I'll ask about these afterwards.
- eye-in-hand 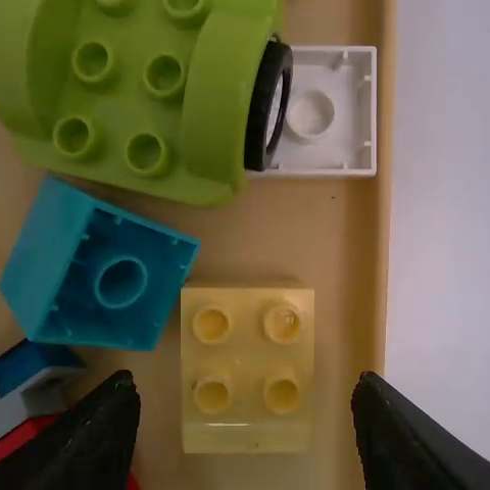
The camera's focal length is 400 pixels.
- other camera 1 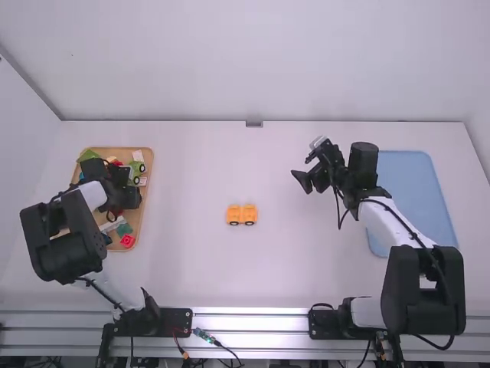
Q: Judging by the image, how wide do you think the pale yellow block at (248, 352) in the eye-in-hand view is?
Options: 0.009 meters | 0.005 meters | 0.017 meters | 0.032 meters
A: 0.032 meters
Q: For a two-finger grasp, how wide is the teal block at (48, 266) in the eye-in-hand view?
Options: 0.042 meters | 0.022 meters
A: 0.042 meters
